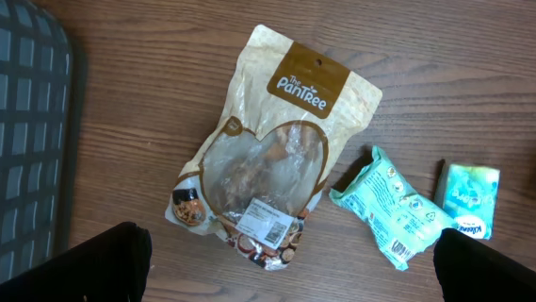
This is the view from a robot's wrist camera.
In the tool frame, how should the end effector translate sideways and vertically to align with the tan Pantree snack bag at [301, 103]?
right by 1.3 cm and down by 3.6 cm

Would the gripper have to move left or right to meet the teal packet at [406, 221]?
right

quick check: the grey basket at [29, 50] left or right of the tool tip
left

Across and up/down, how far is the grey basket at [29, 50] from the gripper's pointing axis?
left by 21.3 cm and up by 2.3 cm

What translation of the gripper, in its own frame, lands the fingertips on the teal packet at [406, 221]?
right by 12.0 cm, down by 14.5 cm and forward by 16.9 cm

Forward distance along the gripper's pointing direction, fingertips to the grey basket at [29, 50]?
18.1 cm

